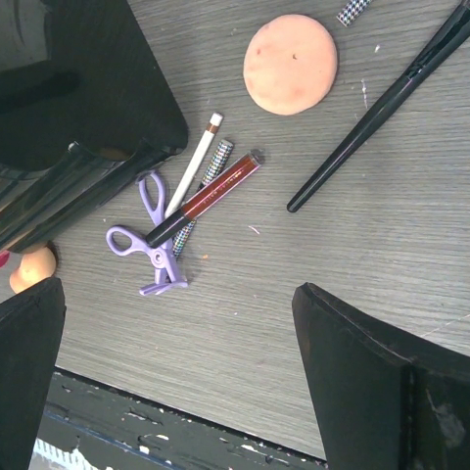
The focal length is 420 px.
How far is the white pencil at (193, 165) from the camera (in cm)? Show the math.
Physical span ≈ 8.8 cm
Edge pixels: (168, 216), (220, 113)
Span in pixels = √((220 − 168)² + (216 − 113)²) = 115 px
Depth = focal length × physical span ÷ span in pixels = 420 × 8.8 ÷ 115 = 32.1 cm
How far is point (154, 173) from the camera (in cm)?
33.6
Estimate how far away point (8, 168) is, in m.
0.18
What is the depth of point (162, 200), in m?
0.34
